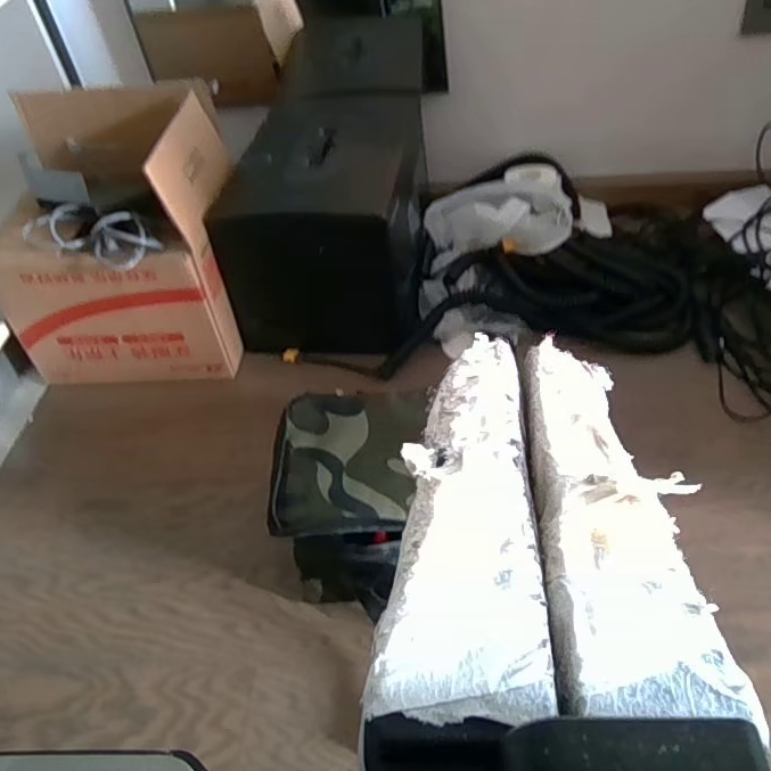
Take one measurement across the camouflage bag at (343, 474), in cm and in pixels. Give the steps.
Real size ≈ 23.4 cm
Edge pixels: (324, 602), (356, 396)
Apparent size = √((356 - 324)² + (602 - 396)²) = 208 px
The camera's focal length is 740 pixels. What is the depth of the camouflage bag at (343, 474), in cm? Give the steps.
Distance = focal length · real size / apparent size = 740 · 23.4 / 208 = 83.2 cm
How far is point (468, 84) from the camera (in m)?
1.243
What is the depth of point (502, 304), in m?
1.153
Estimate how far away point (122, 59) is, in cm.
122.7
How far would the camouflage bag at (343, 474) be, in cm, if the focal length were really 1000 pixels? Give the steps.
Distance = focal length · real size / apparent size = 1000 · 23.4 / 208 = 112.5 cm
